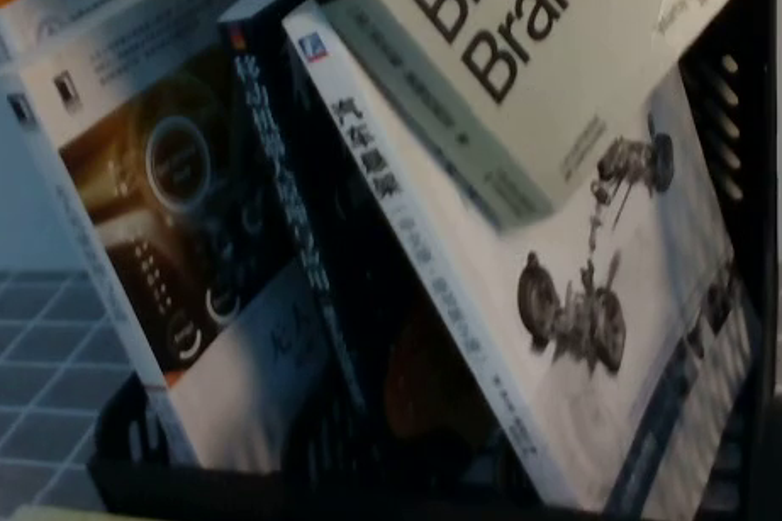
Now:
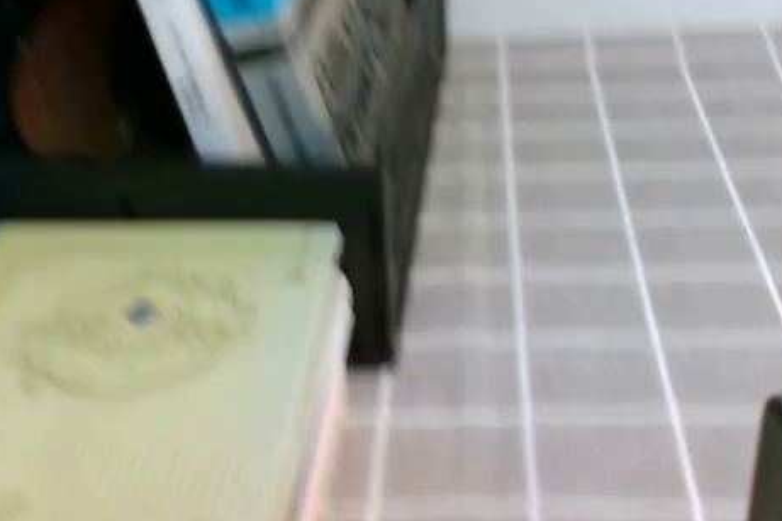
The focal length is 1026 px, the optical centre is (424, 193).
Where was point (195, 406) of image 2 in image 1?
out of view
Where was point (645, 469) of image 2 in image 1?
out of view
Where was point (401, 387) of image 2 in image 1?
out of view
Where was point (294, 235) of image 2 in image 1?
out of view
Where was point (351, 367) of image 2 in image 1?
out of view
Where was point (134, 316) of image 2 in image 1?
out of view
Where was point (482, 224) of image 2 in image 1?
out of view
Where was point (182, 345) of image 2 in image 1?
out of view
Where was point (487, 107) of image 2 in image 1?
out of view
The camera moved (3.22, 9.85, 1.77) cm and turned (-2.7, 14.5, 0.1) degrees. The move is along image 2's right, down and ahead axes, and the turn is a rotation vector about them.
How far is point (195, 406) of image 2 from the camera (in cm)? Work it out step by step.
Same point in image 1: out of view, so can't triangulate
Depth: about 26.7 cm
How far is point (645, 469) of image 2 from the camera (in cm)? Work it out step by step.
Same point in image 1: out of view, so can't triangulate
Depth: about 33.2 cm
